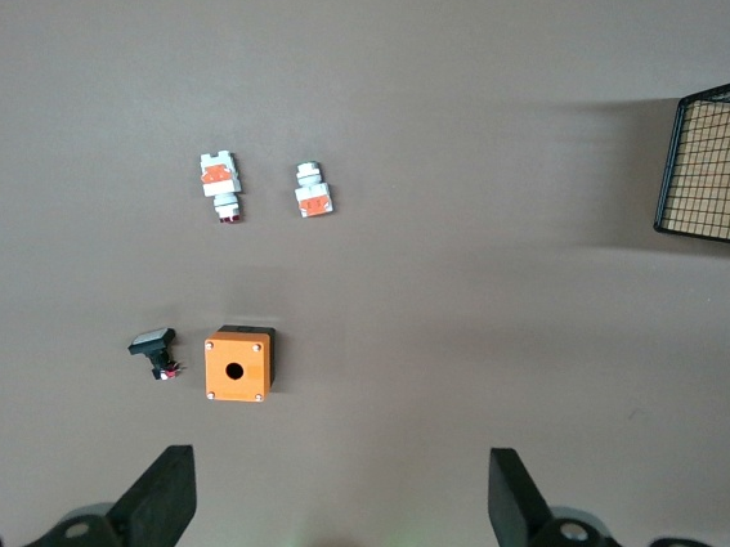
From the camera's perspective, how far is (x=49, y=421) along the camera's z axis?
694 millimetres

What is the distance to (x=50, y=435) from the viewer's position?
69.8 centimetres

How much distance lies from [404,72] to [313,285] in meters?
0.28

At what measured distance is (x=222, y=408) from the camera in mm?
680

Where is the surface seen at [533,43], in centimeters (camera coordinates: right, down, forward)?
(19.7, -26.9, 58.2)

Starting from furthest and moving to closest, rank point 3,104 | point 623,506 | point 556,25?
point 623,506 → point 3,104 → point 556,25

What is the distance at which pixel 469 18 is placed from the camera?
581 mm

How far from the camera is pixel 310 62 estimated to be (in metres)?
0.60

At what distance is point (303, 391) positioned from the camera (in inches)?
26.40

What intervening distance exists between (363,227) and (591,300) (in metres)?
0.31

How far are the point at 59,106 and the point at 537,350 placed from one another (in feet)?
2.21

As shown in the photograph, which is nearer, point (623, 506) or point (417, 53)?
point (417, 53)

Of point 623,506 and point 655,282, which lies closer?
point 655,282

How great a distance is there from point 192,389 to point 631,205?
617mm

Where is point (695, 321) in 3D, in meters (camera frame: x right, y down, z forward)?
(0.428, 0.062, 0.632)

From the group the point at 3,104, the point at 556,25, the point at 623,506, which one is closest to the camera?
the point at 556,25

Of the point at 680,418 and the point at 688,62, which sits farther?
the point at 680,418

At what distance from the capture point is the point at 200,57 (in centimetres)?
60.1

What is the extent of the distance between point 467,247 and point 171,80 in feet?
1.36

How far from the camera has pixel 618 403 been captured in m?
0.66

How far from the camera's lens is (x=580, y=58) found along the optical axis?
0.58 meters

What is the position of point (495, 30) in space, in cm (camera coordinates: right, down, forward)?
(15.1, -28.3, 58.1)

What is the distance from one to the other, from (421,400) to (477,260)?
0.663 ft
